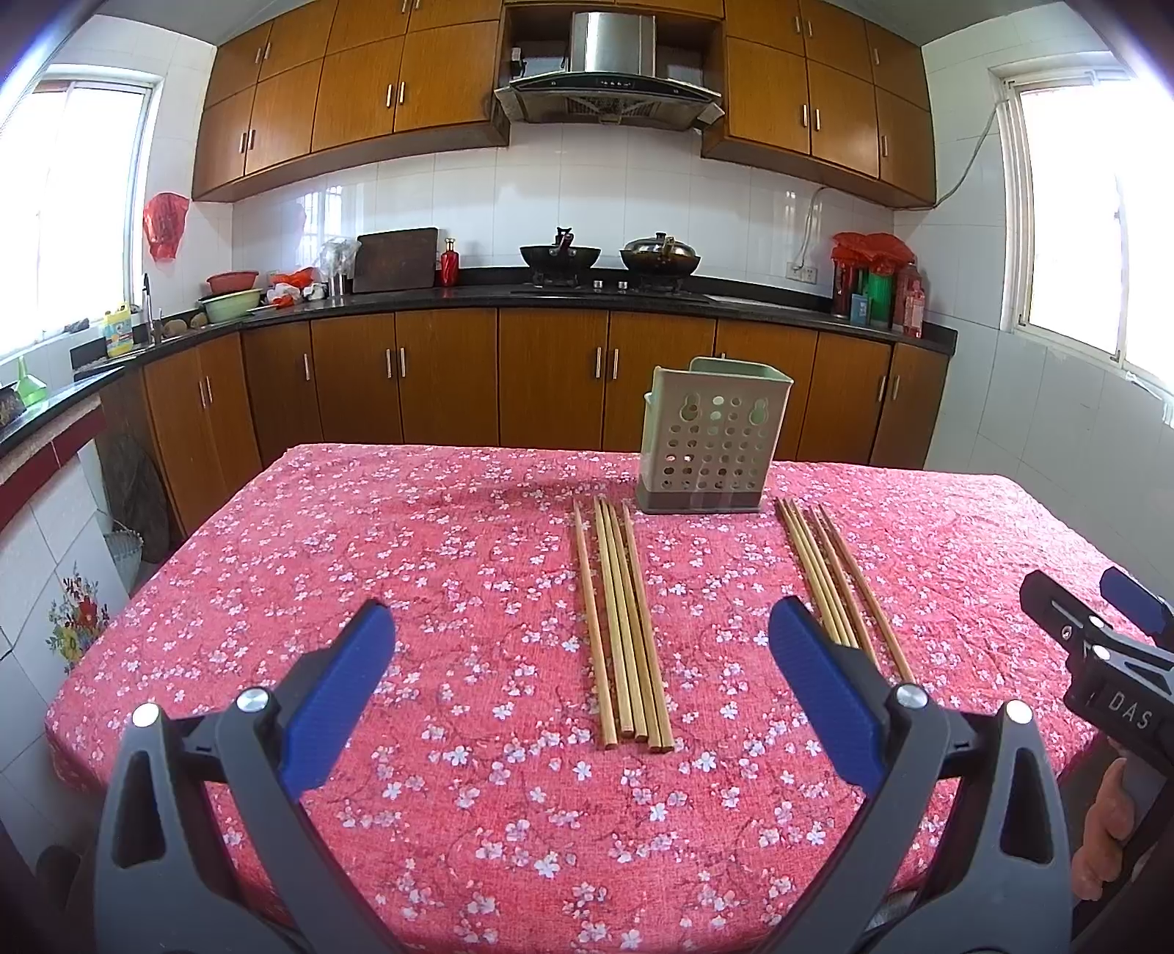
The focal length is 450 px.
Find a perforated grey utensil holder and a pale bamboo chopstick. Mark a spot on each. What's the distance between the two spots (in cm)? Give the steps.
Perforated grey utensil holder: pixel (715, 415), depth ≈ 39.9 cm
Pale bamboo chopstick: pixel (580, 544), depth ≈ 37.6 cm
Gap across the image ≈ 16.7 cm
Depth gap = 39.9 - 37.6 = 2.3 cm
Total distance = √(gap across the image² + depth gap²) = √(16.7² + 2.3²) = 16.9 cm
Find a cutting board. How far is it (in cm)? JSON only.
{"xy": [389, 260], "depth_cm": 179.3}
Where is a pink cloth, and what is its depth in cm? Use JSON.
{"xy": [475, 809], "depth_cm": 17.0}
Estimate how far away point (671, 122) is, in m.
1.509
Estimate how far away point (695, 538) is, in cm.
39.9
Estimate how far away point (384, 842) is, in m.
0.144
